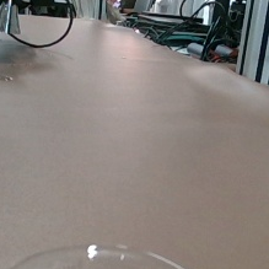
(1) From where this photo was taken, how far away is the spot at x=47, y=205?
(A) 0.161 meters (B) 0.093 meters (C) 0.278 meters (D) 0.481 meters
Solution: (C) 0.278 meters
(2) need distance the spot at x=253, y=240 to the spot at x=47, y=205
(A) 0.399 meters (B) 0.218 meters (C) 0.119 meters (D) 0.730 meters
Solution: (C) 0.119 meters
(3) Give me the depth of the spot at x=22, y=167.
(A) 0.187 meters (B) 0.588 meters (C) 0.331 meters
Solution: (C) 0.331 meters
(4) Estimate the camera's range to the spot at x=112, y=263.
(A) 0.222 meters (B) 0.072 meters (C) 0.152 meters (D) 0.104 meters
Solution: (A) 0.222 meters
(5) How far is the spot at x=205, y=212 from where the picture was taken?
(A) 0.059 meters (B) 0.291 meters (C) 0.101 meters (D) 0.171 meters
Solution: (B) 0.291 meters
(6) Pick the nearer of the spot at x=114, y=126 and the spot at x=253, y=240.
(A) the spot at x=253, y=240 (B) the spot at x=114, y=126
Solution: (A) the spot at x=253, y=240
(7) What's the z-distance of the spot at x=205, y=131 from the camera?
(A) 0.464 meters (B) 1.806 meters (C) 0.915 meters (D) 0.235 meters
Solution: (A) 0.464 meters
